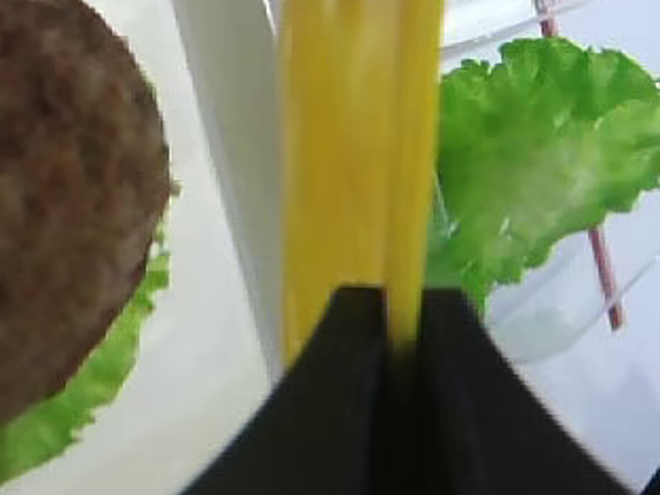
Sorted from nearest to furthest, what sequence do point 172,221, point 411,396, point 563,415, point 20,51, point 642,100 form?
point 411,396, point 20,51, point 172,221, point 642,100, point 563,415

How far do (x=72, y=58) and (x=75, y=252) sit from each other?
0.134 feet

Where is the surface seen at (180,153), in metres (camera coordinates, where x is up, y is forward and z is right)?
(0.027, 0.297, -0.042)

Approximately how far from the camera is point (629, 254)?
53.8cm

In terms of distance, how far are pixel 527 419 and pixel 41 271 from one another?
14.9 centimetres

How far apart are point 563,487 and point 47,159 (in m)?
0.164

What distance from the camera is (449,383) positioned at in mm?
94

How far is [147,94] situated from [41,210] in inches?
1.52

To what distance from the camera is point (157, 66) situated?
0.292m

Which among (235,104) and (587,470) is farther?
(235,104)

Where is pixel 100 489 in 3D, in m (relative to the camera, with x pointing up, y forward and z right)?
(-0.060, 0.274, -0.057)

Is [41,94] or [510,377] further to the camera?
[41,94]

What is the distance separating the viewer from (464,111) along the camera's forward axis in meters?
0.356

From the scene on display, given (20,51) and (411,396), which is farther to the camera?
(20,51)

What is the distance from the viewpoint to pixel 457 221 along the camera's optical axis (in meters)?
0.360

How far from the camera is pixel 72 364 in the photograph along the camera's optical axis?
0.224 metres

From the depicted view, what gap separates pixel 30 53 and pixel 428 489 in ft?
0.491

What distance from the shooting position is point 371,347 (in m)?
0.102

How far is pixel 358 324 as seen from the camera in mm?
106

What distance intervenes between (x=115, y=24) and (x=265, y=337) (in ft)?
0.337

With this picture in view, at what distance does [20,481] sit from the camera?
0.843 feet

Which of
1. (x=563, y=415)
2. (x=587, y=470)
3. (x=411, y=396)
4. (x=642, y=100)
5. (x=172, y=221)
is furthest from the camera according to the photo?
(x=563, y=415)

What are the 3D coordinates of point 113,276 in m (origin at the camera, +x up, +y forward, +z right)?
(-0.006, 0.229, -0.046)
